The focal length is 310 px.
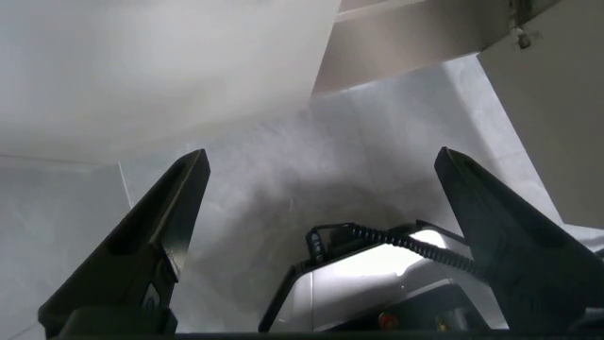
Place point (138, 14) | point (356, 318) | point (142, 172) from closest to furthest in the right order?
point (138, 14)
point (356, 318)
point (142, 172)

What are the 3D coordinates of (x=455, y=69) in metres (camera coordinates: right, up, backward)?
(0.389, 0.262, -0.777)

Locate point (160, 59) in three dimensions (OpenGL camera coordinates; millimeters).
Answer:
(-122, 98, -265)

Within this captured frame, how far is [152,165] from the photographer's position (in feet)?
2.283

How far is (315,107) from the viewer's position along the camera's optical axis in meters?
0.741

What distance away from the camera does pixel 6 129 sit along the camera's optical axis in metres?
0.314

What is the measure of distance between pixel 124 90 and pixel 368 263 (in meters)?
0.404

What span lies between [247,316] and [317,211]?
0.301 meters

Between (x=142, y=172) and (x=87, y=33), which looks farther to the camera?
(x=142, y=172)

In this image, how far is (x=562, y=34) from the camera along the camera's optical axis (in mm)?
489

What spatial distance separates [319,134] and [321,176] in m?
0.099

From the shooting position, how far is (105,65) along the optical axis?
0.806ft

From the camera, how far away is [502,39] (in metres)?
0.596

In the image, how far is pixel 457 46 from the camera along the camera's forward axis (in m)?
0.660

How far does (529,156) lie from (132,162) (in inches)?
34.04

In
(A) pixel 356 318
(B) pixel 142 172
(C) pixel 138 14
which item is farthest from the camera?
(B) pixel 142 172

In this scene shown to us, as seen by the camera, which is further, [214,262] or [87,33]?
[214,262]

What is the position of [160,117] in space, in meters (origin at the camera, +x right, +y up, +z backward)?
(-0.202, 0.079, -0.441)

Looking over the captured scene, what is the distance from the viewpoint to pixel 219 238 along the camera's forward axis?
714 mm

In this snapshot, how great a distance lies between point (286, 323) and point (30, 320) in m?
0.344

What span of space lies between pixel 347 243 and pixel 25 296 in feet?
1.477

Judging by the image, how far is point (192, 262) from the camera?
2.326ft

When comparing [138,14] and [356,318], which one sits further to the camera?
[356,318]
